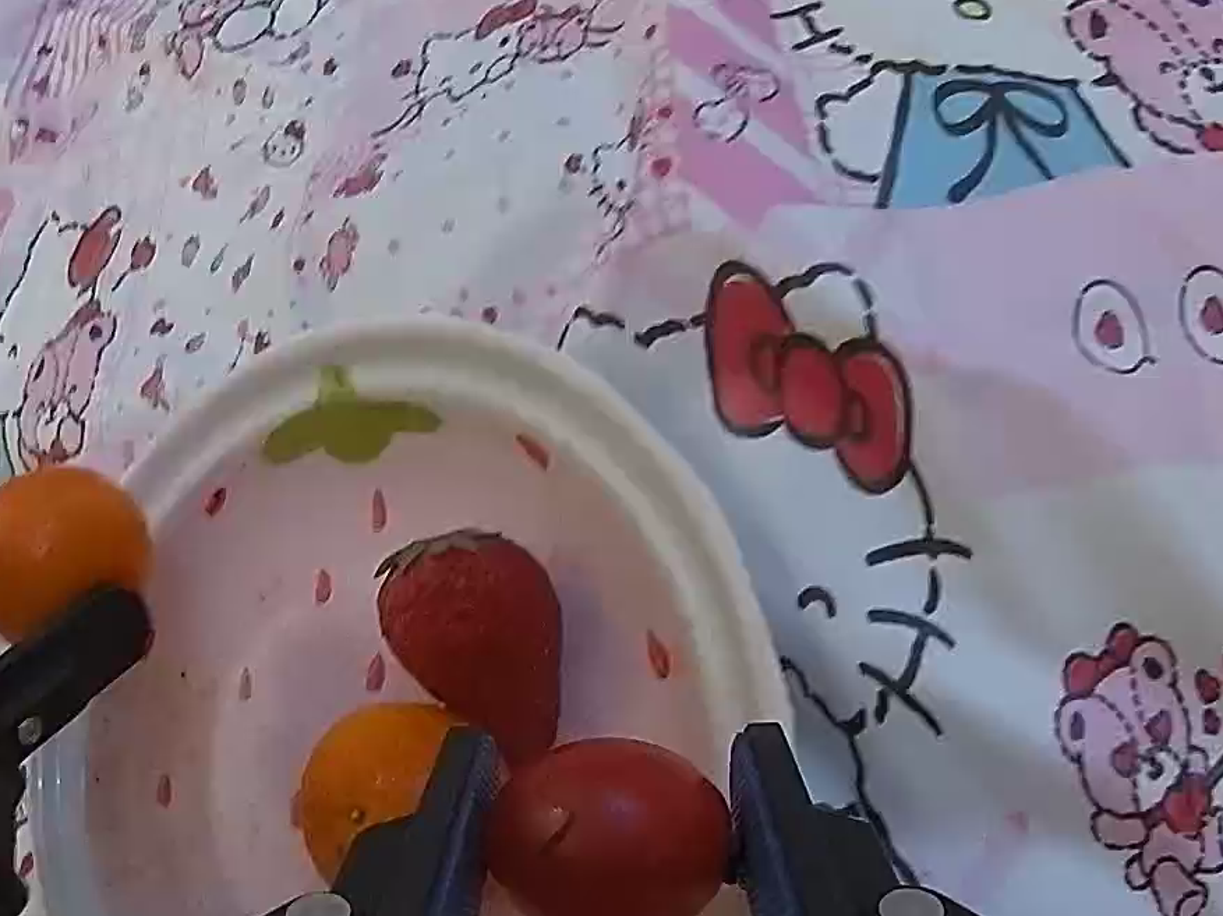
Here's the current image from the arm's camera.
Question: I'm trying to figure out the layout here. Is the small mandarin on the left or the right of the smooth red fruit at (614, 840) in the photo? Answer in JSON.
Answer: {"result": "left"}

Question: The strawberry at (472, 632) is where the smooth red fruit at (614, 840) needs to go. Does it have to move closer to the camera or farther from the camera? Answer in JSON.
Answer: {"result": "farther"}

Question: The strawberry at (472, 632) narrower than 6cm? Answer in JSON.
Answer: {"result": true}

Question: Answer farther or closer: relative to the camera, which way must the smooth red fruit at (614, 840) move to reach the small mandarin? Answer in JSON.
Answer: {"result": "farther"}

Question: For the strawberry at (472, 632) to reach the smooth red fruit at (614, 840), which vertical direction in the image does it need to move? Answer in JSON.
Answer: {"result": "down"}

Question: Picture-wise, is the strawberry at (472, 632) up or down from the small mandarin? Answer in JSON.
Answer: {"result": "up"}

